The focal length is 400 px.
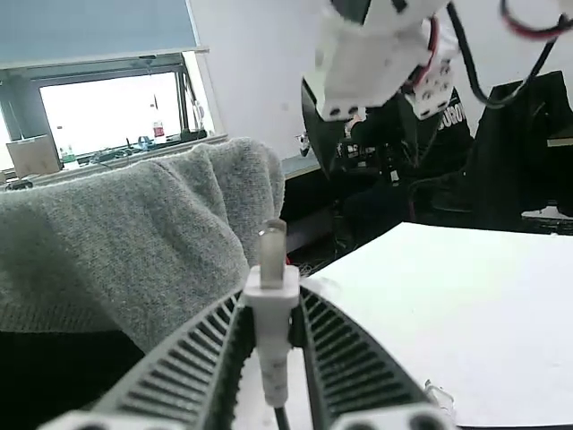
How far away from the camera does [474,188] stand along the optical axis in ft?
4.567

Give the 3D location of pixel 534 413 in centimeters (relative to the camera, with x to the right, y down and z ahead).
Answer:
(19.2, 15.3, 31.4)

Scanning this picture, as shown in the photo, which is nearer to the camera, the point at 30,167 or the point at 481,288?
the point at 481,288

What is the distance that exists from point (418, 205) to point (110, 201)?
1616 millimetres

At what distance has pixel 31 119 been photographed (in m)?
2.484

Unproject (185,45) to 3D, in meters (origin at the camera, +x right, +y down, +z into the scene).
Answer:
(-0.688, -1.156, 2.741)

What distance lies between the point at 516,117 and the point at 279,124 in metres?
2.165

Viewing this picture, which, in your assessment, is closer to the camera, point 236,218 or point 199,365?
point 199,365

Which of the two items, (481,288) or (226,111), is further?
(226,111)

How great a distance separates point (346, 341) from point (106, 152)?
9.889ft

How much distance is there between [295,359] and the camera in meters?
0.446

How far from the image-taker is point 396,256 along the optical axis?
66.8 cm

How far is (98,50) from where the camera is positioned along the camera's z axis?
2.479 m

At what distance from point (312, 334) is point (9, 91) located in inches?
116.02

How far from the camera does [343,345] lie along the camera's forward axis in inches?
3.85

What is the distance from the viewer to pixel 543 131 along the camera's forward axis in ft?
4.280

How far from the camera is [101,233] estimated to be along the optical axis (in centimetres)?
37.2
